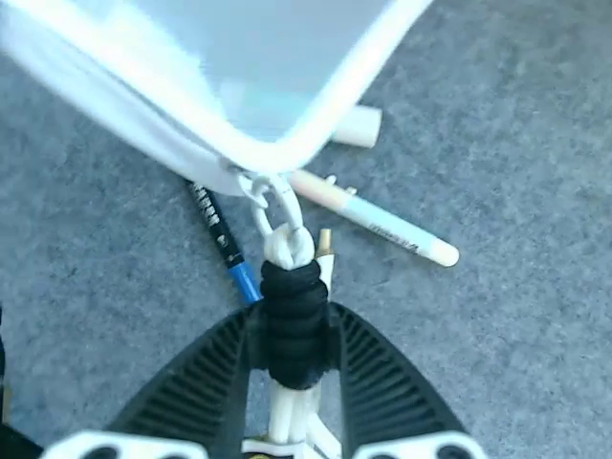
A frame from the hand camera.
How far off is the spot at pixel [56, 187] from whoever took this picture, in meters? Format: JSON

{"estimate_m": 0.228}

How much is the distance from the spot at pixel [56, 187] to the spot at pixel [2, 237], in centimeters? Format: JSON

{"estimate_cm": 3.8}

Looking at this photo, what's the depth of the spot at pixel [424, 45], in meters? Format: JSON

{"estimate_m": 0.239}

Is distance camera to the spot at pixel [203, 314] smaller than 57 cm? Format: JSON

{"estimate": true}

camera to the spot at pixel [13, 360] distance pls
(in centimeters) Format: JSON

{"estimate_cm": 22.5}

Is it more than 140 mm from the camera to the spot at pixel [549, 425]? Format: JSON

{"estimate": true}

